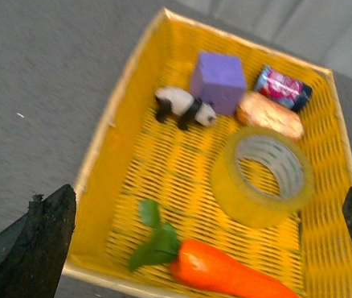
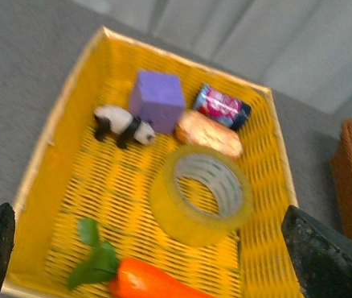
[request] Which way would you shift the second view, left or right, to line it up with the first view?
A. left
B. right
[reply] B.
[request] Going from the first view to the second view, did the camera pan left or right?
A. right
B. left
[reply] A.
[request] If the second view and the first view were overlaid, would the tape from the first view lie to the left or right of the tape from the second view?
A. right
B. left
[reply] A.
